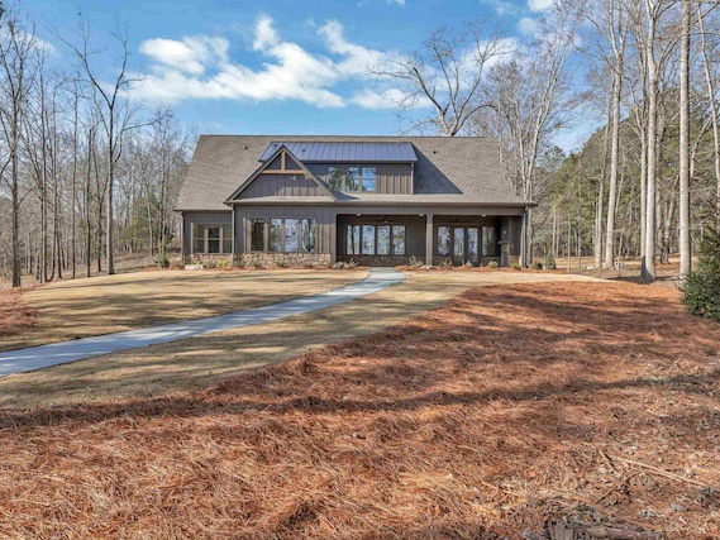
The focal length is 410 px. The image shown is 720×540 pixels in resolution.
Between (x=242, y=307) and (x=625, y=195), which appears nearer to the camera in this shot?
(x=242, y=307)

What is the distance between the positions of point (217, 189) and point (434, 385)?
19137mm

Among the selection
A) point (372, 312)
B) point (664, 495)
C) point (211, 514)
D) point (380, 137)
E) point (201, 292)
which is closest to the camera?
point (211, 514)

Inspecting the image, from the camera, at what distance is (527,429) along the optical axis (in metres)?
3.34

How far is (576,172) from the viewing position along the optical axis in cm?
3398

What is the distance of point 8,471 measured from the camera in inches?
94.5

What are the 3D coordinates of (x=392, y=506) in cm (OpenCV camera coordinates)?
(18, 132, 228)

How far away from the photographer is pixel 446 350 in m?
5.23

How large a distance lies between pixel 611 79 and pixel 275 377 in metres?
26.2

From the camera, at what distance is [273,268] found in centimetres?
1801

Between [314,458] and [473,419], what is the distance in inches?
57.6

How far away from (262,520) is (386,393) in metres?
1.88

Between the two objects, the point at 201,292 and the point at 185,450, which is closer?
the point at 185,450

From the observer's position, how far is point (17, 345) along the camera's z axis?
17.8ft

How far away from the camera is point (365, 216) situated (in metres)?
20.6

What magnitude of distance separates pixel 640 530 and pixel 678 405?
2549mm

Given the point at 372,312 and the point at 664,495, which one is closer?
the point at 664,495

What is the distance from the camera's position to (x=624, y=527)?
87.0 inches

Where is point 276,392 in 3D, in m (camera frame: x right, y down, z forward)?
(-0.76, 1.11, 3.70)

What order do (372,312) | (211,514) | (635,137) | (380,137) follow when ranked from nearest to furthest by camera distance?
(211,514) → (372,312) → (380,137) → (635,137)

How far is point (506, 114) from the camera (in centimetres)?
3024

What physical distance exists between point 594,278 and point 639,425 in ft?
44.0

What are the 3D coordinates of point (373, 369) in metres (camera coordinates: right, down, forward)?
(0.15, 1.08, 4.40)
